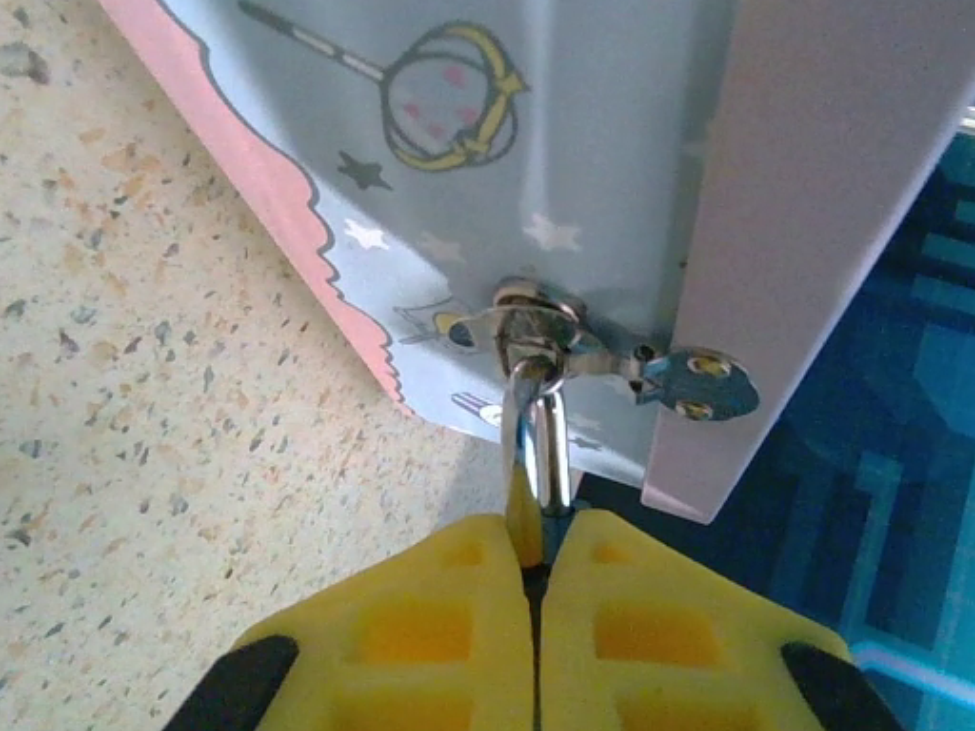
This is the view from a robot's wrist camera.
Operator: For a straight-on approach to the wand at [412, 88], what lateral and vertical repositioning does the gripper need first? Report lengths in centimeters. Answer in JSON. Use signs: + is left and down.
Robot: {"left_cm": 1.1, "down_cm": -5.8}
